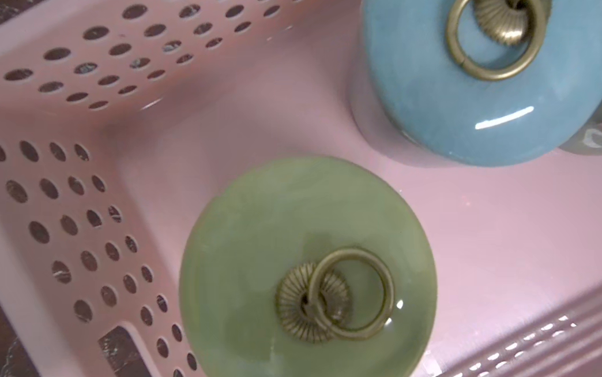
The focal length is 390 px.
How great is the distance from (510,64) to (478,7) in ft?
0.056

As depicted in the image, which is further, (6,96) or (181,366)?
(181,366)

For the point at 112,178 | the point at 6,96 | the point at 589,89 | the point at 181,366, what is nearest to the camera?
the point at 589,89

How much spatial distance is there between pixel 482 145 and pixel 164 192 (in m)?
0.155

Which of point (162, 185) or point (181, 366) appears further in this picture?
point (162, 185)

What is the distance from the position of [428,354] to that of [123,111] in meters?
0.197

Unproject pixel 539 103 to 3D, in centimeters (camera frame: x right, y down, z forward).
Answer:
(6.9, -2.3, 10.8)

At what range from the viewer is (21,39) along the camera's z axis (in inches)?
4.96

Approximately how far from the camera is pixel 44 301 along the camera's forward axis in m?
0.129

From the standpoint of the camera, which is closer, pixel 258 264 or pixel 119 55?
pixel 258 264

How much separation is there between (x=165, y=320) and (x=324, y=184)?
0.115m

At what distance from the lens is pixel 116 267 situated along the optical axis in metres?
0.169

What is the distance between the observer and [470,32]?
0.105 meters

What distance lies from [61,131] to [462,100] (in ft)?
0.538

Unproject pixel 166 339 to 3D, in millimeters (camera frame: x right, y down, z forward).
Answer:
(-60, 64, 177)

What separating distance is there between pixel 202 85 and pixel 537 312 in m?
0.210

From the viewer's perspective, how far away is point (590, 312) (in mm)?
199

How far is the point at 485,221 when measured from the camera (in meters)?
0.199

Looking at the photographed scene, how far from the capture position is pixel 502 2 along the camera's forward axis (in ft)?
0.334

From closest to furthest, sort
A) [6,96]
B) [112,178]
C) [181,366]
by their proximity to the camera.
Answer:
[6,96]
[181,366]
[112,178]

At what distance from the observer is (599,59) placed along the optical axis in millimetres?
109

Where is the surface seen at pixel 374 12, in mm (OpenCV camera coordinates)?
(22, -48, 114)

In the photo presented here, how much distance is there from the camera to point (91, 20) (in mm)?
131
